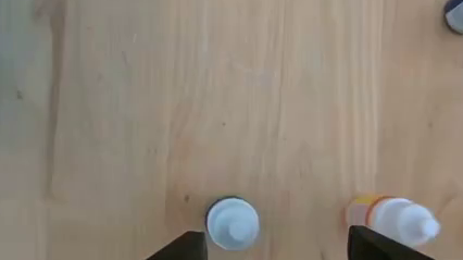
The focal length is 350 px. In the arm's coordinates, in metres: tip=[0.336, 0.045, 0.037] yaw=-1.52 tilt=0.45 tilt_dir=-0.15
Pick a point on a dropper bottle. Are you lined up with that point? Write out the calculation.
Dropper bottle: at (232, 223)
Where the gripper would land: (259, 229)
Gap right in the image ≈ -0.013 m
Gap up in the image ≈ 0.004 m
Image right, in the arm's axes = (cos(yaw), sin(yaw)) = (cos(-1.52), sin(-1.52)) = (0.051, -0.999)
Image up, in the arm's axes = (-sin(yaw), cos(yaw)) = (0.999, 0.051)
Move = gap right × image right + gap up × image up = -0.013 × (0.051, -0.999) + 0.004 × (0.999, 0.051) = (0.003, 0.013) m
Target = tip + move = (0.336, 0.045) + (0.003, 0.013) = (0.339, 0.058) m
Distance to move = √(0.003² + 0.013²) = 0.013 m
Lined up (within 0.02 m)? 0.013 < 0.02, so yes
